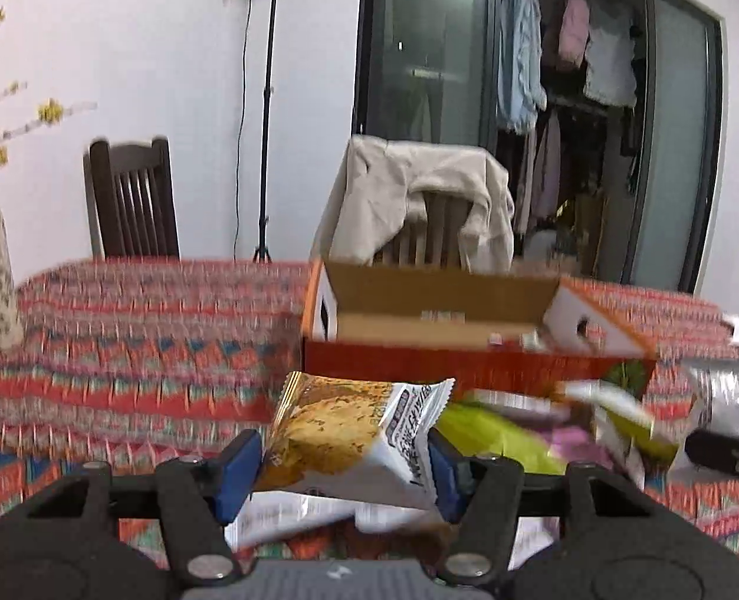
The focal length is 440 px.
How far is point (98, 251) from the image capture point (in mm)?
801

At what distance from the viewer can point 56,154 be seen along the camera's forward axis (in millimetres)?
616

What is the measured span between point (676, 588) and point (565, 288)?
0.545m

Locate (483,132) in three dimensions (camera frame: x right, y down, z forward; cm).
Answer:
(56.4, -82.7, 201.3)

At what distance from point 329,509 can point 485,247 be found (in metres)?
1.171

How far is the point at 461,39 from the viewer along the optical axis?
189.9cm

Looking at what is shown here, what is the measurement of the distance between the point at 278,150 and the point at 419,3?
1.045 m

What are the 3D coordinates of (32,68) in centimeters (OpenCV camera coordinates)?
(-53.9, -39.8, 48.8)

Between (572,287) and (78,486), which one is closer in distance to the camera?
(78,486)

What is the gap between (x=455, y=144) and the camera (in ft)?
6.864

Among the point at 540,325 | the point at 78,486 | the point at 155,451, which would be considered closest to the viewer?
the point at 78,486

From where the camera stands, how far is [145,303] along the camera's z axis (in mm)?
526

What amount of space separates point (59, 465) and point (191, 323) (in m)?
0.264

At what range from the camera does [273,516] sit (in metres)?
0.224

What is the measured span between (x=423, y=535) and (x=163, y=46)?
1.315 metres

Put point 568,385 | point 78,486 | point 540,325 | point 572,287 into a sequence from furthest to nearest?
point 540,325
point 572,287
point 568,385
point 78,486

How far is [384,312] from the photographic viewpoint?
0.555m

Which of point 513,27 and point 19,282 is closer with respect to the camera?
point 19,282

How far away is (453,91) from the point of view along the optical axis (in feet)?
6.571

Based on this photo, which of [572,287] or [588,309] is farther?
[572,287]

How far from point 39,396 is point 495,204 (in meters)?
1.228

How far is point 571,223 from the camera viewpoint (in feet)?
12.547

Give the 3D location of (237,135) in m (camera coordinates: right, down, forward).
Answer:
(-0.536, -0.692, 1.686)
